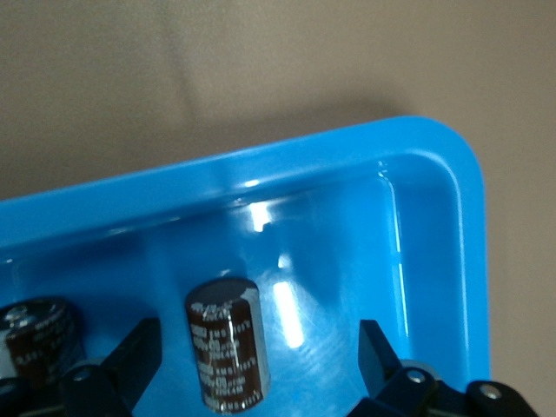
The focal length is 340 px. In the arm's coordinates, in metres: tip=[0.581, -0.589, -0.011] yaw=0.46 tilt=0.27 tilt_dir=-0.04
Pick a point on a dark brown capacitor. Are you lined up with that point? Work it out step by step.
Dark brown capacitor: at (226, 351)
Spot straight below the gripper: (259, 339)
Error right in the picture ≈ -0.018 m
Error up in the picture ≈ 0.020 m (as if seen from straight overhead; perspective puts the point's pixel below the landing spot)
Picture right, in the arm's axes = (cos(yaw), sin(yaw)) = (cos(0.46), sin(0.46)) = (0.896, 0.444)
Picture up, in the arm's axes = (-sin(yaw), cos(yaw)) = (-0.444, 0.896)
Move = error right × picture right + error up × picture up = -0.018 × (0.896, 0.444) + 0.020 × (-0.444, 0.896) = (-0.025, 0.010) m
Goal = tip + move = (0.581, -0.589) + (-0.025, 0.010) = (0.556, -0.579) m
Length of the move = √((-0.025)² + 0.010²) = 0.027 m
Lined up (within 0.02 m)? 0.027 ≥ 0.02, so no
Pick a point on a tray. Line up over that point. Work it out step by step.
Tray: at (347, 143)
Spot straight below the gripper: (259, 339)
Error right in the picture ≈ 0.027 m
Error up in the picture ≈ 0.094 m
Picture right, in the arm's axes = (cos(yaw), sin(yaw)) = (cos(0.46), sin(0.46)) = (0.896, 0.444)
Picture up, in the arm's axes = (-sin(yaw), cos(yaw)) = (-0.444, 0.896)
Move = error right × picture right + error up × picture up = 0.027 × (0.896, 0.444) + 0.094 × (-0.444, 0.896) = (-0.018, 0.096) m
Goal = tip + move = (0.581, -0.589) + (-0.018, 0.096) = (0.563, -0.493) m
Length of the move = √((-0.018)² + 0.096²) = 0.098 m
Lined up before the move (within 0.02 m)? 0.098 ≥ 0.02, so no
